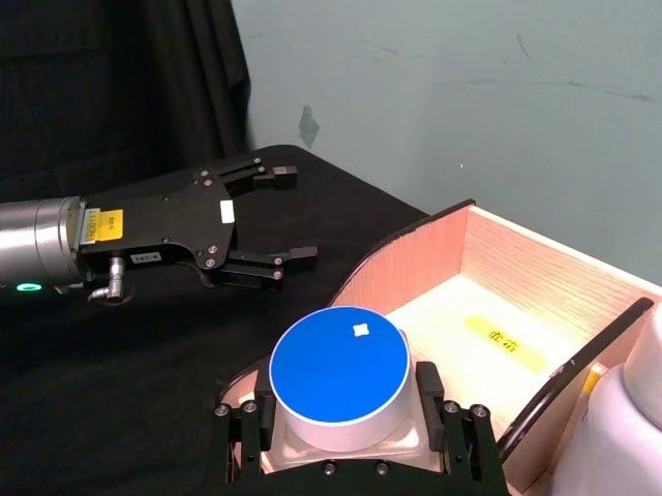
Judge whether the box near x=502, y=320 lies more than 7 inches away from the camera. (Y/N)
Y
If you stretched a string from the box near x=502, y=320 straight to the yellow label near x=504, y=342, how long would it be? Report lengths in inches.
0.7 inches
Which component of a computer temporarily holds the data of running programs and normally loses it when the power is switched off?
Random-access memory (RAM).
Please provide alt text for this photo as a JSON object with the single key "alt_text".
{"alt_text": "A gripper holds a round white object with a blue top near a wooden box, while another robotic gripper rests open above a black cloth."}
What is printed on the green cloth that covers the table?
The cloth is black, not green.
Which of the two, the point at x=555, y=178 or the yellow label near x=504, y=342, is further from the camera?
the point at x=555, y=178
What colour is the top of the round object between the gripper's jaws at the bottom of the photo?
The top of the round object is blue.
